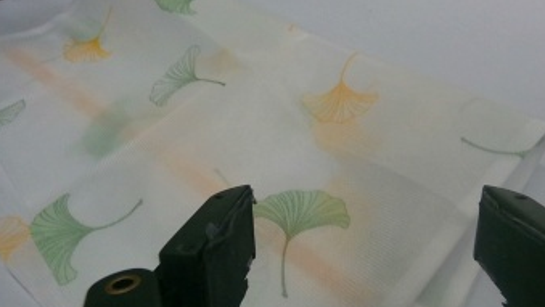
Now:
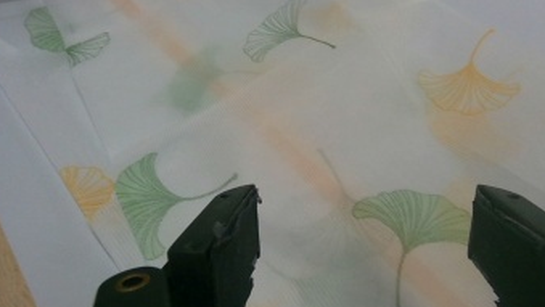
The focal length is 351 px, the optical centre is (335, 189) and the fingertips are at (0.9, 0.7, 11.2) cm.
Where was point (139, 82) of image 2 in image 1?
[54, 137]
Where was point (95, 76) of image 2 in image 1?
[12, 138]
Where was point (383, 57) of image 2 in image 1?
[269, 87]
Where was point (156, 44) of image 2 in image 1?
[70, 103]
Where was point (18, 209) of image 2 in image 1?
out of view
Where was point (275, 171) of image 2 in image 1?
[177, 192]
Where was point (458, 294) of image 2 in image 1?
[335, 266]
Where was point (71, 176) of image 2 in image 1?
out of view
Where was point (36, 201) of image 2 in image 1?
out of view
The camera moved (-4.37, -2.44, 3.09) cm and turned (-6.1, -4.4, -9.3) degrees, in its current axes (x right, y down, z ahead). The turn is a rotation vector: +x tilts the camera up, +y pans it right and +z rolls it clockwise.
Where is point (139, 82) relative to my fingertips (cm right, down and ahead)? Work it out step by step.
Same point in image 1: (54, 137)
Lens distortion: small
Corrected for the turn = (54, 137) rotated by (6.1, 4.4, 9.3) degrees = (103, 60)
Parallax in x = 103 − 139 = -36 px
Pixels from centre = 103 − 335 = -232 px
Depth = (focal length × move right − pixels from centre × move ahead) ÷ parallax = (351 × (-4.37) − (-232) × 3.09) ÷ (-36) = (-1533.87 − (-716.88)) ÷ (-36) = -816.99 ÷ (-36) = 22.7 cm
Right of the camera = (x − centre x) × depth ÷ focal length = (139 − 335) × 22.7 ÷ 351 = -12.7 cm
Down from the camera = (y − centre y) × depth ÷ focal length = (82 − 189) × 22.7 ÷ 351 = -6.9 cm
From the fingertips = (right, down, depth) − fingertips = (-12.7, -6.9, 22.7) − (0.9, 0.7, 11.2) = (-13.6, -7.6, 11.5) cm
Between the fingers? no
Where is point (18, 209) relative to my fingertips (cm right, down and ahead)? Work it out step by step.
Same point in image 1: out of view, so can't triangulate
Estimated depth ≈ 17.1 cm
Right of the camera ≈ -15.6 cm
Down from the camera ≈ 1.0 cm
From the fingertips = (right, down, depth) − fingertips = (-15.6, 1.0, 17.1) − (0.9, 0.7, 11.2) = (-16.5, 0.3, 5.9) cm
Between the fingers? no
